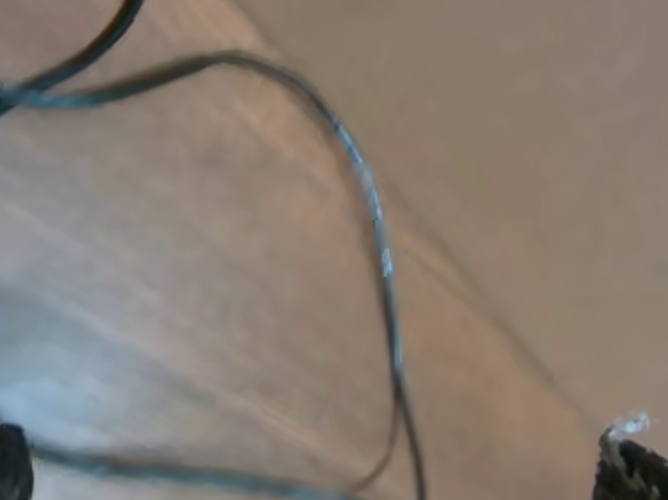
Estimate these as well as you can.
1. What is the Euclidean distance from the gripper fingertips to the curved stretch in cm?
17.0 cm
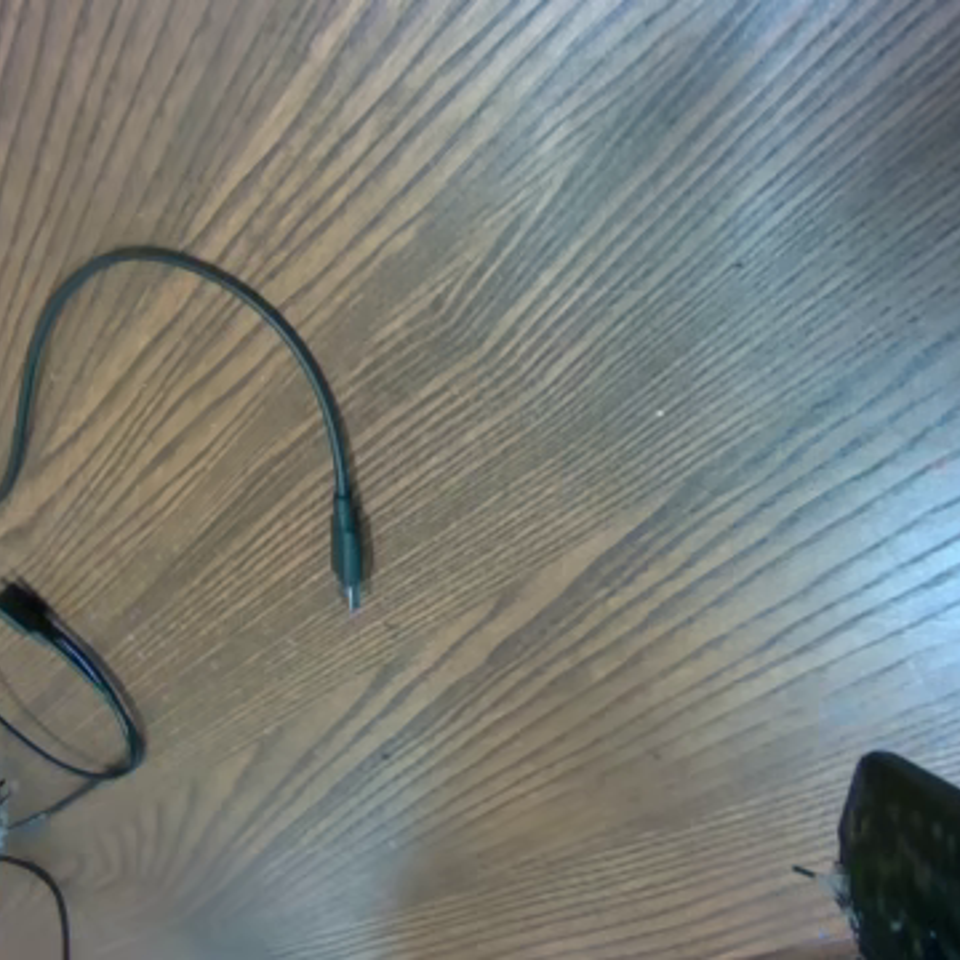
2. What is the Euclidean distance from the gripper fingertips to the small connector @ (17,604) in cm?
41.0 cm
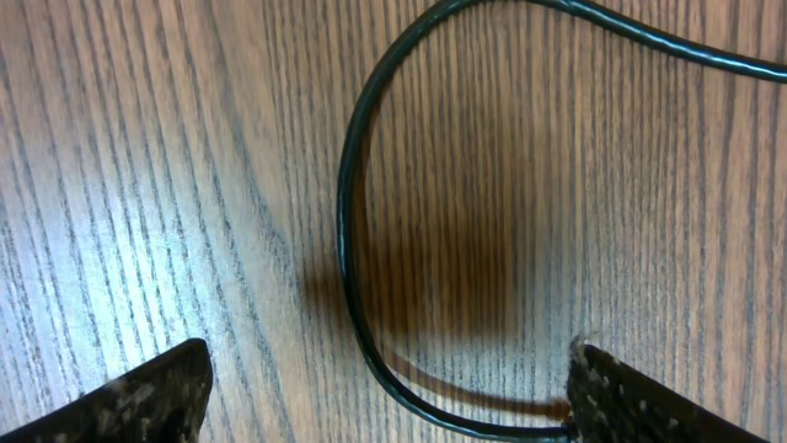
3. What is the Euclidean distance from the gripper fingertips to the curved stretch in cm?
12.1 cm
